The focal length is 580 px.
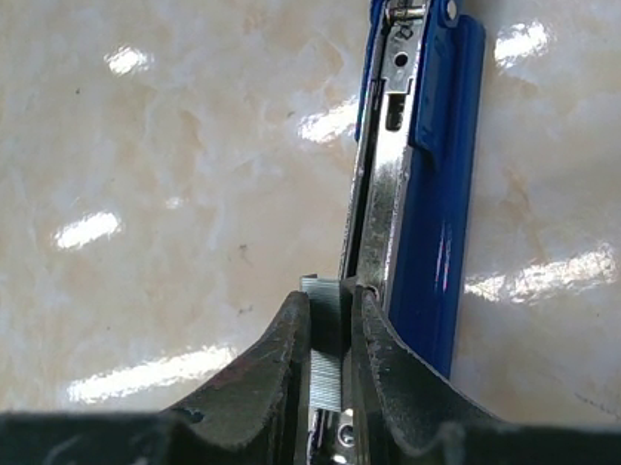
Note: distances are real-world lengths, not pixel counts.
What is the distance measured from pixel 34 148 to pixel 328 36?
175mm

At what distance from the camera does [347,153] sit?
20.4cm

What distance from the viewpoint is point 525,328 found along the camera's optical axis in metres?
0.166

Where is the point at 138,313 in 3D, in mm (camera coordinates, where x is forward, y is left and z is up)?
(251, 72, -34)

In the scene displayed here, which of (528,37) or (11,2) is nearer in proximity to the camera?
(528,37)

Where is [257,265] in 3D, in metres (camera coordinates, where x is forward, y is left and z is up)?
(0.220, 0.020, -0.012)

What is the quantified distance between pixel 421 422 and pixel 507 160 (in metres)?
0.121

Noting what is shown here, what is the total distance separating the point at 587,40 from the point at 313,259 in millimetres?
113

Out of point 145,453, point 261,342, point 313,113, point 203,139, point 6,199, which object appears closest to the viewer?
point 145,453

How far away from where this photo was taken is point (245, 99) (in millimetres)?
232

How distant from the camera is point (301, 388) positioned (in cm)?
9.8

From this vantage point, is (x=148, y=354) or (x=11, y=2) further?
(x=11, y=2)

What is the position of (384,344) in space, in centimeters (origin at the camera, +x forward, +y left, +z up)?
(10.6, -1.4, -2.1)

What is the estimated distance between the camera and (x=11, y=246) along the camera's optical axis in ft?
1.002

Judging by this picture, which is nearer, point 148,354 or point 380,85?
point 380,85

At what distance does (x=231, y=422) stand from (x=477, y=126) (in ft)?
0.447

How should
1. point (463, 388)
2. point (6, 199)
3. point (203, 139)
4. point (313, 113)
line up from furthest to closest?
1. point (6, 199)
2. point (203, 139)
3. point (313, 113)
4. point (463, 388)

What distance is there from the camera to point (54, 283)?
0.929 feet

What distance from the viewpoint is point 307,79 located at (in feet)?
0.712

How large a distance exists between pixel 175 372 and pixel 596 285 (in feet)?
0.527

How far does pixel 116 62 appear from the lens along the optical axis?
0.908 feet

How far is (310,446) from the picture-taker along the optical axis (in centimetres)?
15.5

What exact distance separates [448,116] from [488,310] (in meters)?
0.059
